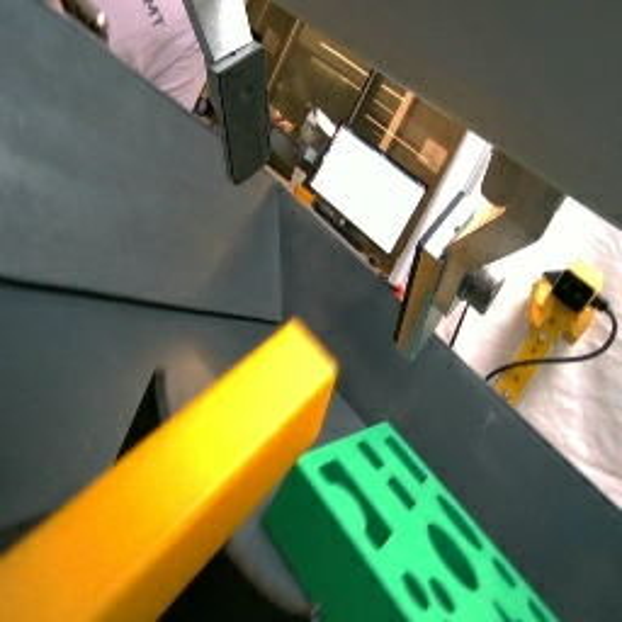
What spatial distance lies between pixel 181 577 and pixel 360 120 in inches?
215.58

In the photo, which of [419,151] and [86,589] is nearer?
[86,589]

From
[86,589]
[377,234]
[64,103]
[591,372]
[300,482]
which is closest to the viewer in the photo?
[86,589]

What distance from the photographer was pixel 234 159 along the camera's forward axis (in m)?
0.158

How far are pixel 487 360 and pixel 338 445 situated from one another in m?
0.380

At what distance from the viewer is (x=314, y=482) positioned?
0.277 metres

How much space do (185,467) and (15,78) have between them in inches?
12.97

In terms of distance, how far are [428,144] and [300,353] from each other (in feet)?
16.737

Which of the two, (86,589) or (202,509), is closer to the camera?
(86,589)

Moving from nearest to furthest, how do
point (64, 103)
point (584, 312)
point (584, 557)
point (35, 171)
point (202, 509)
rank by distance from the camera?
point (202, 509)
point (35, 171)
point (64, 103)
point (584, 557)
point (584, 312)

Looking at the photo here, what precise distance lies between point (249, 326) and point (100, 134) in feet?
0.866

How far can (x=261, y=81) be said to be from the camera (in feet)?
0.482

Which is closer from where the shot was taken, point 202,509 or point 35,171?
point 202,509

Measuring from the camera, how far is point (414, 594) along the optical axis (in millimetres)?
271

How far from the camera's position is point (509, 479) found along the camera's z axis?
502mm

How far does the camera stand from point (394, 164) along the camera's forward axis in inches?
93.90

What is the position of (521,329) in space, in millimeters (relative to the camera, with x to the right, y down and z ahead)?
(344, 21, 596)

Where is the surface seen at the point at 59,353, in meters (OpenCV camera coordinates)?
(-0.183, 0.024, 0.281)

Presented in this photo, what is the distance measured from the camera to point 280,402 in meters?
0.164

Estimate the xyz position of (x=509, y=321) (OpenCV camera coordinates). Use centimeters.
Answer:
(33.0, 1.3, 60.6)

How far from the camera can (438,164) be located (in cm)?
467.6

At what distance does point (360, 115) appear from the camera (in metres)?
5.167

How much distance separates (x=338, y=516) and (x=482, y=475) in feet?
1.102
